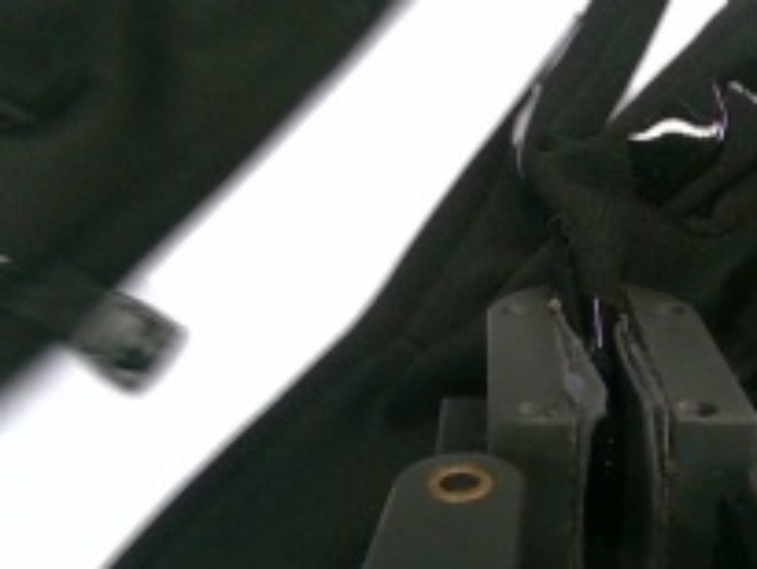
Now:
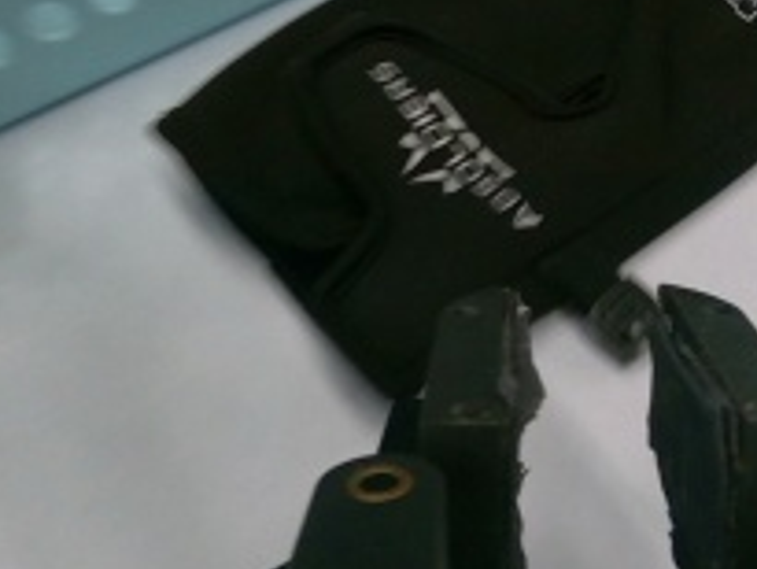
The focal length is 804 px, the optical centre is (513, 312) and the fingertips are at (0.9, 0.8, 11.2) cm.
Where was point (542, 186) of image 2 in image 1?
[5, 212]
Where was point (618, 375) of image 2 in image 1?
[130, 399]
